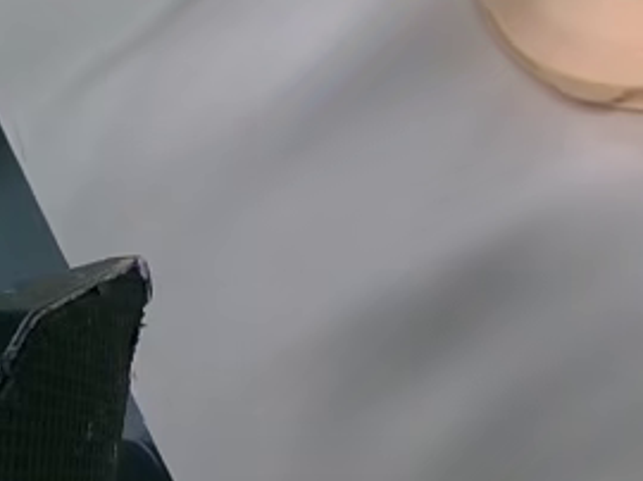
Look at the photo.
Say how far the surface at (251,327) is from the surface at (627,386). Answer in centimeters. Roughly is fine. Estimated: 10 cm.
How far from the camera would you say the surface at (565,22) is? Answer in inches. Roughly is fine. 11 in or so.
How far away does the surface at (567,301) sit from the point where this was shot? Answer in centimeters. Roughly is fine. Close to 24 cm.
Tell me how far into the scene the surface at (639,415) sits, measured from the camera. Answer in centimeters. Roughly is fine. It's about 22 cm away.
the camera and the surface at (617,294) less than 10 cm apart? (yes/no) no
